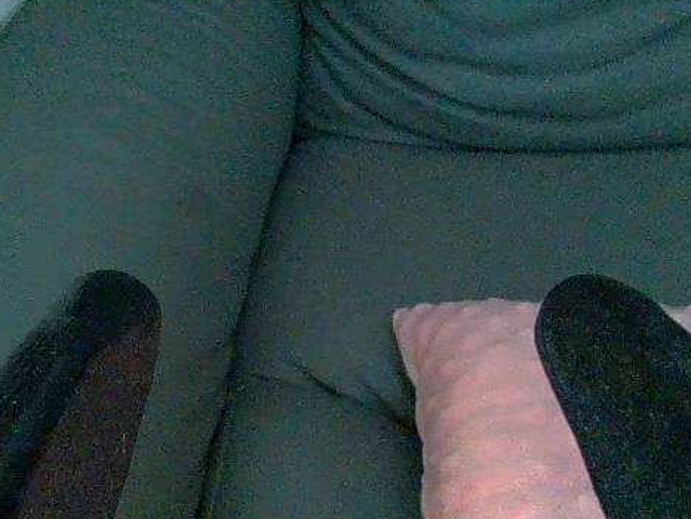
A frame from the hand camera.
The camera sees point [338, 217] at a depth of 44.7 centimeters.
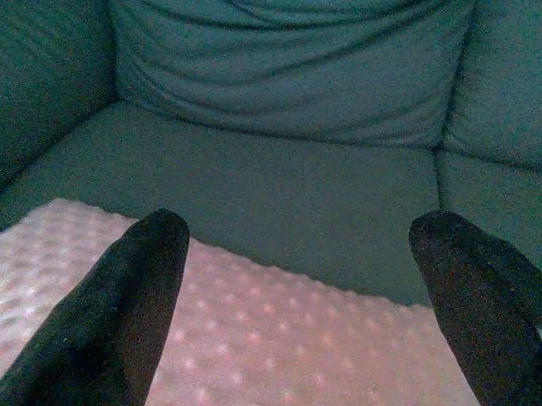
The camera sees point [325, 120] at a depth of 42.4 centimeters.
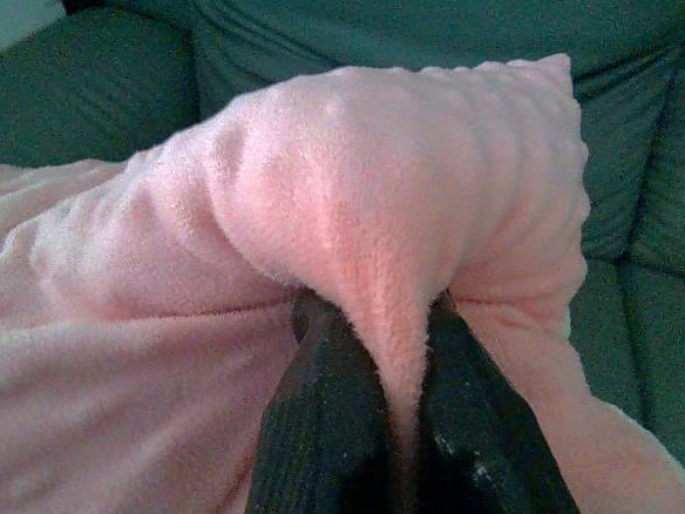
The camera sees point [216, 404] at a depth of 9.9 centimeters.
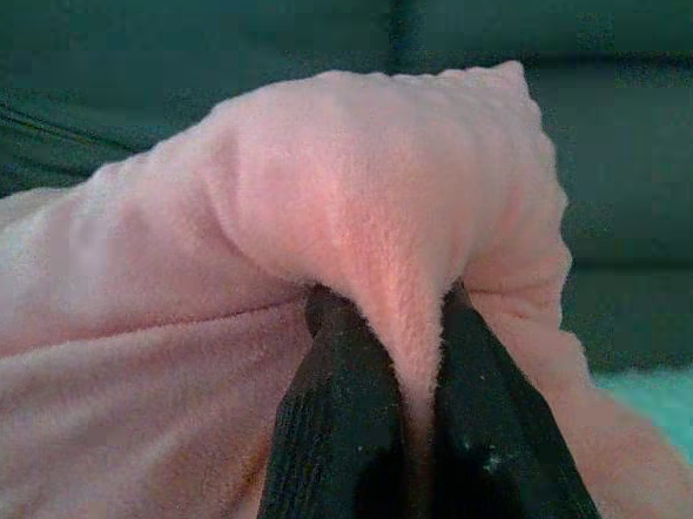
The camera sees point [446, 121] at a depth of 9.0 centimeters.
